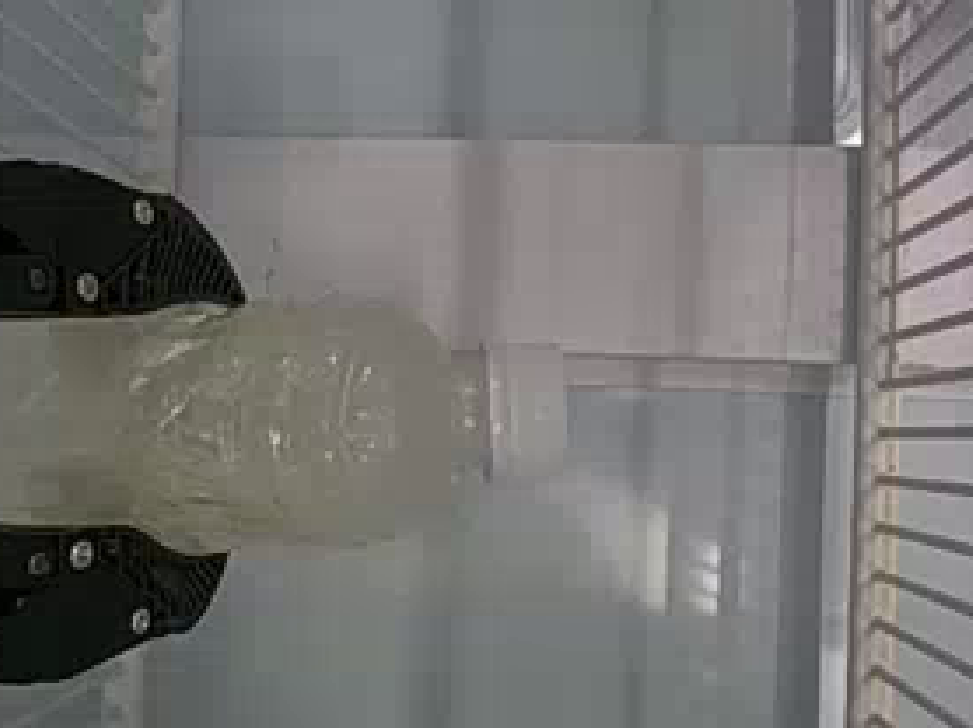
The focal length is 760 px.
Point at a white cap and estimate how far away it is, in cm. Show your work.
Pixel: (523, 365)
Edges: (526, 348), (526, 481)
Apparent span = 481 - 348 = 133 px
Physical span ~ 2.9 cm
Depth = focal length * physical span / apparent span = 760 * 2.9 / 133 = 16.6 cm
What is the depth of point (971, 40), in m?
0.236
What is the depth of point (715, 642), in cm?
29.7
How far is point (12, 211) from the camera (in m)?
0.119
